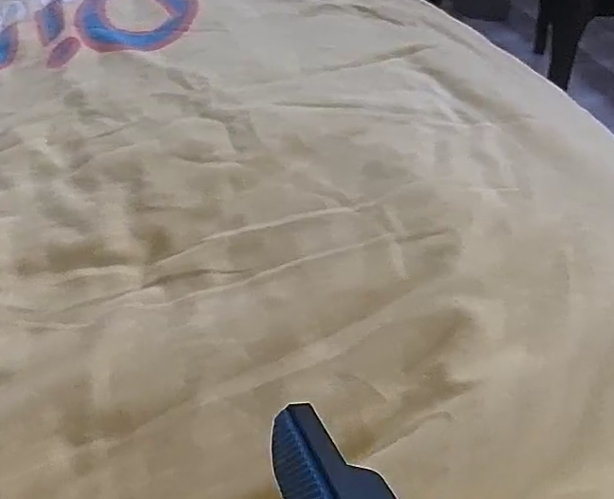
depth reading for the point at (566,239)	32.5cm
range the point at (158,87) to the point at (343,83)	14.1cm
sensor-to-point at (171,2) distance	55.3cm
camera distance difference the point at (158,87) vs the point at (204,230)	9.2cm
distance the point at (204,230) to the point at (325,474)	25.4cm
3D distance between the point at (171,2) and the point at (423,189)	35.8cm
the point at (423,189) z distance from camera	35.0cm
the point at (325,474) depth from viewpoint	9.2cm
